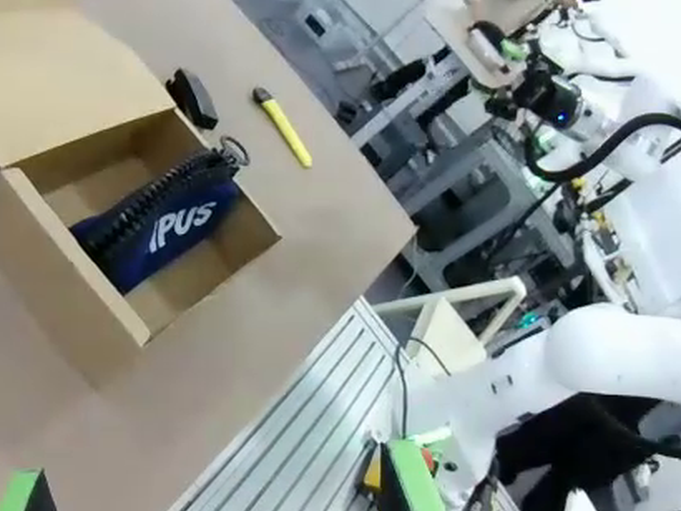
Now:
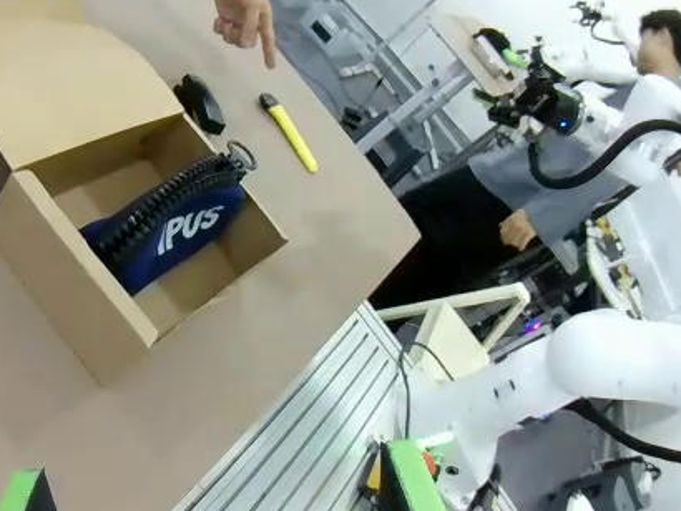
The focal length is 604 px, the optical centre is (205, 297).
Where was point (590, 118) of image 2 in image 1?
[588, 112]
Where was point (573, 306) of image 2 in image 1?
[570, 299]
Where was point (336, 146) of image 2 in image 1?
[330, 141]
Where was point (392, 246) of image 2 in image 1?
[388, 240]
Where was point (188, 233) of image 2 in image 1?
[180, 229]
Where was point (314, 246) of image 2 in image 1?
[309, 242]
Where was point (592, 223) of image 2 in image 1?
[587, 216]
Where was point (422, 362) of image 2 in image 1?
[419, 357]
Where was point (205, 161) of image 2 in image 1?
[197, 157]
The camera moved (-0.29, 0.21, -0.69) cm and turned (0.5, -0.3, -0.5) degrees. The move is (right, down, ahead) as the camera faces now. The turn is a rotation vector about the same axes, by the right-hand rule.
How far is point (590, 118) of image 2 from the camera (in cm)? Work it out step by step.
Same point in image 1: (588, 112)
Lens distortion: too large to triangulate
Depth by eye ≈ 83.3 cm
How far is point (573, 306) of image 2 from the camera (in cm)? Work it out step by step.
Same point in image 1: (570, 299)
Lens distortion: too large to triangulate
Depth by eye ≈ 231.4 cm
